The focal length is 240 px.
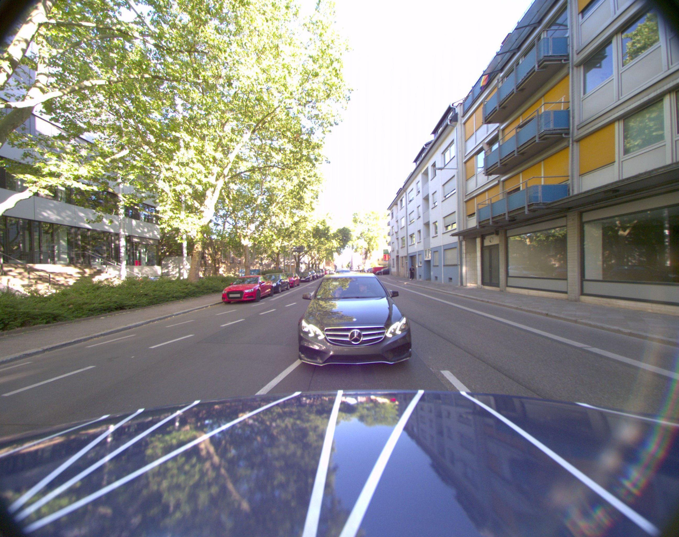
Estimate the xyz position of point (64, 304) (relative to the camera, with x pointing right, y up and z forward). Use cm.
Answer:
(-957, -116, 825)

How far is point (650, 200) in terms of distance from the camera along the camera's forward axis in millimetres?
6780

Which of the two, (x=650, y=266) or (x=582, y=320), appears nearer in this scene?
(x=582, y=320)

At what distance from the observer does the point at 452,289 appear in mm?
16339

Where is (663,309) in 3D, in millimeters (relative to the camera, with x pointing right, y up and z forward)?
(8869, -1056, 6553)

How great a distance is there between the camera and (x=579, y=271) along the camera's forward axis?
8.84 meters

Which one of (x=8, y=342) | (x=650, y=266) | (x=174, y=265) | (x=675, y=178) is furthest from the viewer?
(x=174, y=265)

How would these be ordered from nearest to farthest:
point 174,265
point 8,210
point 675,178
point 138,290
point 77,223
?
point 675,178, point 8,210, point 138,290, point 77,223, point 174,265

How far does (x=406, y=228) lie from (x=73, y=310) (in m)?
31.7

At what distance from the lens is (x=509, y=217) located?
34.2ft

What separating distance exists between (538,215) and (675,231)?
12693 mm

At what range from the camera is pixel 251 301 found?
1199cm

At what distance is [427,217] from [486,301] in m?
15.6

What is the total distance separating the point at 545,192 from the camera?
29.7 ft

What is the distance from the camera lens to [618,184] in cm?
756

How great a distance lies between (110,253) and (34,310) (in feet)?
64.8

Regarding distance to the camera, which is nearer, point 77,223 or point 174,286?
point 174,286

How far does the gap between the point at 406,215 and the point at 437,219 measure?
1148 centimetres

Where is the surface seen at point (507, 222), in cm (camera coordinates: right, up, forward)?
(737, 217, 1058)

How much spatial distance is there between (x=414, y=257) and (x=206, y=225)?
2395 centimetres

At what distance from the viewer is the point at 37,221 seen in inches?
659

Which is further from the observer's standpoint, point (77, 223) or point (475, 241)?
point (77, 223)

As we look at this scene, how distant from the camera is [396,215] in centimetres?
3991
